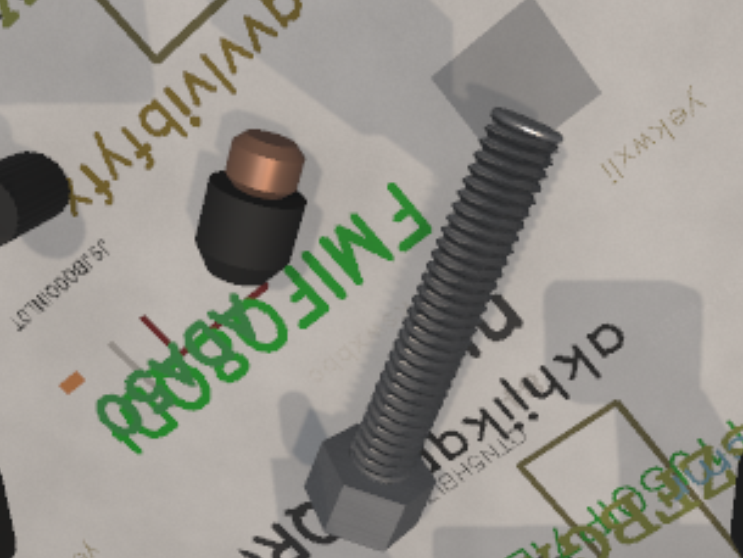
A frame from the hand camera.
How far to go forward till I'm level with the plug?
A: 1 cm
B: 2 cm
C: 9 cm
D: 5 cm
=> C
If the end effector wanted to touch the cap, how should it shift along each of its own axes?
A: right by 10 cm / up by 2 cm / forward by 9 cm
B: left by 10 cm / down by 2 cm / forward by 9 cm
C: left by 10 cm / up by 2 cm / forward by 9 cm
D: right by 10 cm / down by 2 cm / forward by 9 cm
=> C
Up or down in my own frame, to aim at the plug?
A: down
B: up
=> B
